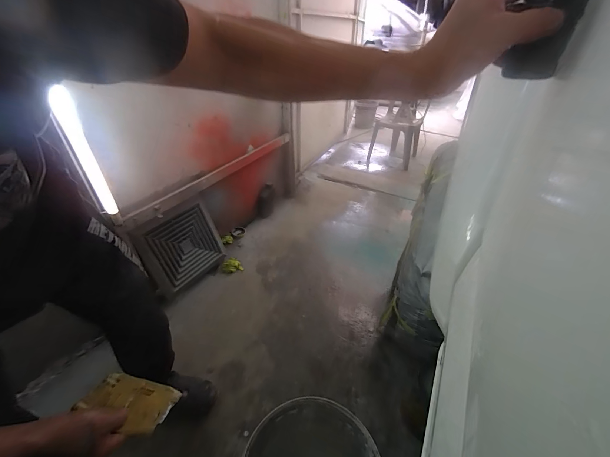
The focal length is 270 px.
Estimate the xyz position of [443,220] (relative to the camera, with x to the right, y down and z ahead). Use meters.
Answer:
(0.389, -0.023, 0.759)

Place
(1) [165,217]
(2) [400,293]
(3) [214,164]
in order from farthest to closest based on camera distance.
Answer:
1. (3) [214,164]
2. (1) [165,217]
3. (2) [400,293]

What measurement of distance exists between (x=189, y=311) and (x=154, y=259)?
29.5cm

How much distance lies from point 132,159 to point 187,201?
0.292m

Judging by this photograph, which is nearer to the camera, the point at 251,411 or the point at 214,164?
the point at 251,411

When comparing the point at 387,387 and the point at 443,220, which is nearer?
the point at 443,220

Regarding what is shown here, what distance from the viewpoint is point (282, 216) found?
190.6 cm

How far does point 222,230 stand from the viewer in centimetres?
170.3

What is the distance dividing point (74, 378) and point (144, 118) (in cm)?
107.6

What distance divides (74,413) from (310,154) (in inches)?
100.91

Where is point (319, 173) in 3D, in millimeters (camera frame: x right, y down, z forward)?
(144, -539, 2670)

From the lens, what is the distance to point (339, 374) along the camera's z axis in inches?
41.05

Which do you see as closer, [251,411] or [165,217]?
[251,411]

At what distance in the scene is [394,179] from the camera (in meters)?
2.623

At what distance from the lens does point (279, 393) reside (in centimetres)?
98.9

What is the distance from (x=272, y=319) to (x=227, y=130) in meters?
0.946

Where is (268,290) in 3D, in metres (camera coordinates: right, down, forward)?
(-0.186, 0.318, 1.395)

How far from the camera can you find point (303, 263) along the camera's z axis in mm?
1568

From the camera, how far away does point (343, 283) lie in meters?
1.459

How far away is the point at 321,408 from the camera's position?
0.666 metres

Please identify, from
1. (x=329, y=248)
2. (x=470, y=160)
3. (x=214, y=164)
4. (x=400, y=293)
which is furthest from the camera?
(x=329, y=248)

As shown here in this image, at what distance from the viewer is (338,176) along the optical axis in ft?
8.685

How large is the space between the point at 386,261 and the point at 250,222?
920 millimetres
